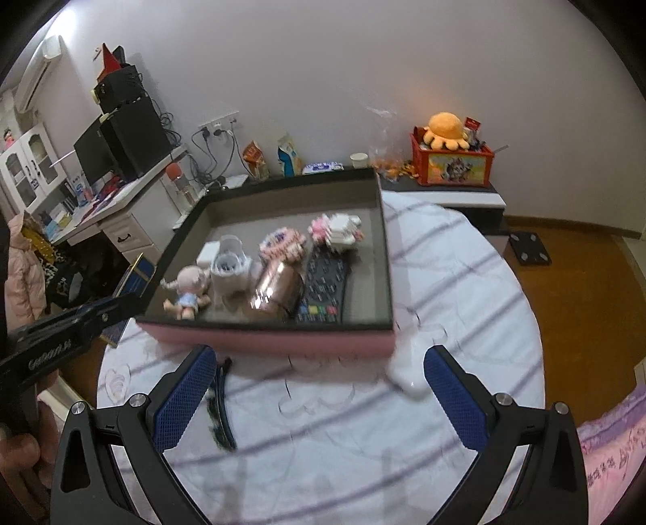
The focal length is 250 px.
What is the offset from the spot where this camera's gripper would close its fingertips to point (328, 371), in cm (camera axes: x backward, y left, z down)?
(-7.7, -0.8, 4.5)

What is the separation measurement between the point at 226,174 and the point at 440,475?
1.42 metres

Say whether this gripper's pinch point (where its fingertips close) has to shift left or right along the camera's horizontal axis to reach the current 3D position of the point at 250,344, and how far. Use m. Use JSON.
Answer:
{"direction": "left", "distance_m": 0.062}

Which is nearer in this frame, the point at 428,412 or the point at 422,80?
the point at 428,412

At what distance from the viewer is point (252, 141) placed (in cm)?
103.9

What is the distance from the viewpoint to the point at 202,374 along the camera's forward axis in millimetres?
93

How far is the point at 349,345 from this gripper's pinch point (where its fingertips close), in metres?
0.07

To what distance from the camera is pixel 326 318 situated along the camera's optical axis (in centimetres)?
21.8

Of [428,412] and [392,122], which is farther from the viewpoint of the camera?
[392,122]

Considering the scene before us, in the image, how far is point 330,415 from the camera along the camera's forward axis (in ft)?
0.59

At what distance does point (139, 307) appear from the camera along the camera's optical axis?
159 mm

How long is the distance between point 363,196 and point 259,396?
0.920 ft

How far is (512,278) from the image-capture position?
0.22 metres

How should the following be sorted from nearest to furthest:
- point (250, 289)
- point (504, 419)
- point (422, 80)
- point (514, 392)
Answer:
point (504, 419) < point (514, 392) < point (250, 289) < point (422, 80)

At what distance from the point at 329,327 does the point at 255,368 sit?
9.7cm

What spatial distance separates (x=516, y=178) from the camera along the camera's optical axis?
0.94m

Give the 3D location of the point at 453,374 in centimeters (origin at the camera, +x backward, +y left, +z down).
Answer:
(-8.0, -5.2, 3.7)

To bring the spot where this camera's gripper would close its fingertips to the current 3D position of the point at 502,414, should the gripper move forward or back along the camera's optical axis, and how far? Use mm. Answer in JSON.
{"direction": "back", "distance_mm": 75}

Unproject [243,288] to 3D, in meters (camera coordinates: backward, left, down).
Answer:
(-0.264, 0.082, 0.012)

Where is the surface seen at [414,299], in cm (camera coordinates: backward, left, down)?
(-23.2, -9.4, 2.2)

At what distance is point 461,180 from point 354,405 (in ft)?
3.23

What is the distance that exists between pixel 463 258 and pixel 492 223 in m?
0.82

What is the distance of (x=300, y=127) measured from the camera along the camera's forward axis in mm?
987

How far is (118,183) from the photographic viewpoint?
940 mm

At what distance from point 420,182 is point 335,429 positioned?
96.7 cm

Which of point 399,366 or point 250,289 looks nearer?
point 399,366

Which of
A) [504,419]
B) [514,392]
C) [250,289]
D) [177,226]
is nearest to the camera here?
[504,419]
